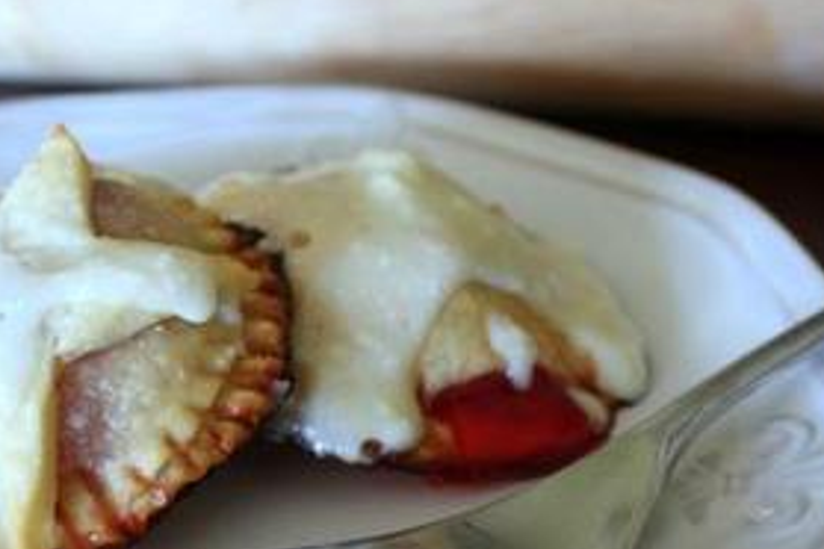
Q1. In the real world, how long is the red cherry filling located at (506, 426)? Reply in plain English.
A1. Maybe 28 millimetres.

